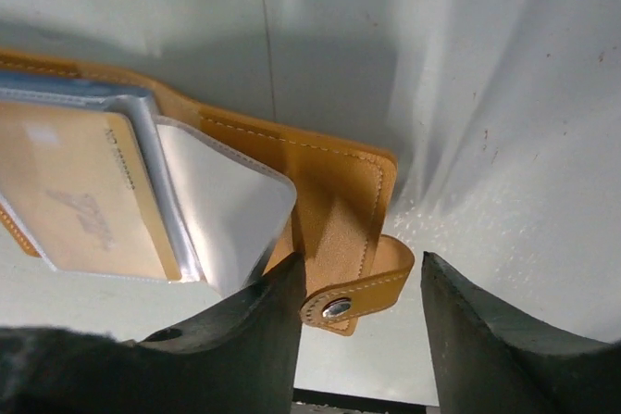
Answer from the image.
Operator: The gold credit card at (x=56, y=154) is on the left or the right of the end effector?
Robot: left
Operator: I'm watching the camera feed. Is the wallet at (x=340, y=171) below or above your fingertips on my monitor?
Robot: above
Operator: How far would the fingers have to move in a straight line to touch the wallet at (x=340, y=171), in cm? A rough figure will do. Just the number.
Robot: 4
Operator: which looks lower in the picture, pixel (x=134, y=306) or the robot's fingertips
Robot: pixel (x=134, y=306)
